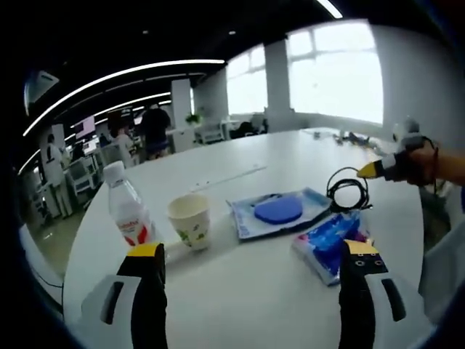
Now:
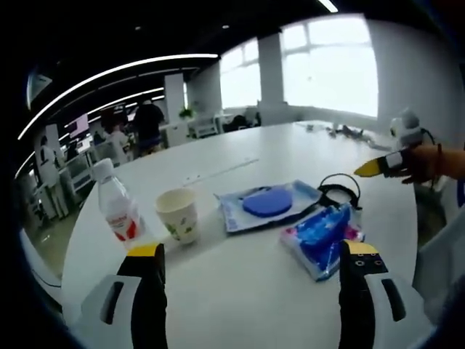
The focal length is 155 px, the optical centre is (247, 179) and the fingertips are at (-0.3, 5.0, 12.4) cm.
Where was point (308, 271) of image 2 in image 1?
[320, 277]
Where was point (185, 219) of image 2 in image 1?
[198, 226]
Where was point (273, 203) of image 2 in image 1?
[284, 211]
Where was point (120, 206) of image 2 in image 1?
[132, 211]
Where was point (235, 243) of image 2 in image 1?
[247, 249]
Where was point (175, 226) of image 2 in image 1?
[187, 232]
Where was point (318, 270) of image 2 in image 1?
[330, 276]
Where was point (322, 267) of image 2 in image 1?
[334, 273]
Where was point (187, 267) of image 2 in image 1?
[198, 273]
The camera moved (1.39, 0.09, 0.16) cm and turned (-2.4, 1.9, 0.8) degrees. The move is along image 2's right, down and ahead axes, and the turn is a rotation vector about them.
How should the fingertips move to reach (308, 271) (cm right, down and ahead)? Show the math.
In image 1: (320, 277)
Lens distortion: too large to triangulate
Estimated depth ≈ 17.9 cm
Right of the camera ≈ 8.6 cm
Down from the camera ≈ 13.1 cm
From the fingertips = (right, down, depth) − fingertips = (8.6, 13.1, 17.9) − (-0.3, 5.0, 12.4) = (8.9, 8.1, 5.5) cm
Between the fingers? no
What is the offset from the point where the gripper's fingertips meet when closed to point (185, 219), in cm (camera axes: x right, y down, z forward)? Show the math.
In image 1: (198, 226)
Lens distortion: small
With the camera's turn undone = (198, 226) rotated by (2.4, -1.9, -0.8) degrees = (194, 220)
Shift in x = 194 − 185 = 9 px, too small to triangulate
Estimated depth ≈ 21.3 cm
Right of the camera ≈ -9.3 cm
Down from the camera ≈ 6.1 cm
From the fingertips = (right, down, depth) − fingertips = (-9.3, 6.1, 21.3) − (-0.3, 5.0, 12.4) = (-9.0, 1.1, 8.9) cm
Between the fingers? no
